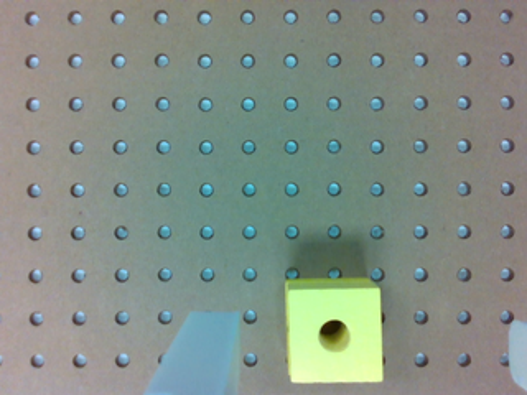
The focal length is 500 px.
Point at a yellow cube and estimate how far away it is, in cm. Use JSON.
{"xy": [333, 315], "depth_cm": 26.9}
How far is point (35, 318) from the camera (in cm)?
29.9
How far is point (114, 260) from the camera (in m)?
0.299
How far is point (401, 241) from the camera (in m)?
0.298
